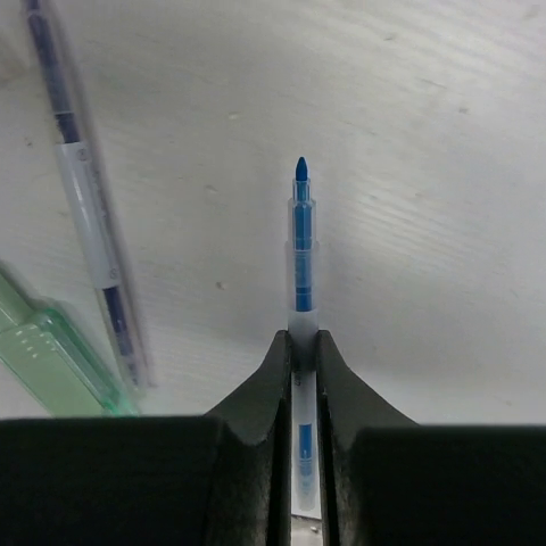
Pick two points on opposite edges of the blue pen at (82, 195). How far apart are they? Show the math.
True span ≈ 1.1 cm
Edges: (67, 200), (101, 191)
Span in the image = sqrt((101 - 67)^2 + (200 - 191)^2) = 35 px
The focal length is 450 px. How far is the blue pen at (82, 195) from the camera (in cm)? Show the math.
Depth = focal length * true span / span in the image = 450 * 1.1 / 35 = 14.1 cm
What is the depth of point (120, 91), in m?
0.131
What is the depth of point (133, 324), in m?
0.166
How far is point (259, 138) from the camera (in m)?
0.140
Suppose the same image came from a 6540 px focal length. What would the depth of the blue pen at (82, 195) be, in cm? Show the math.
Depth = focal length * true span / span in the image = 6540 * 1.1 / 35 = 205.5 cm
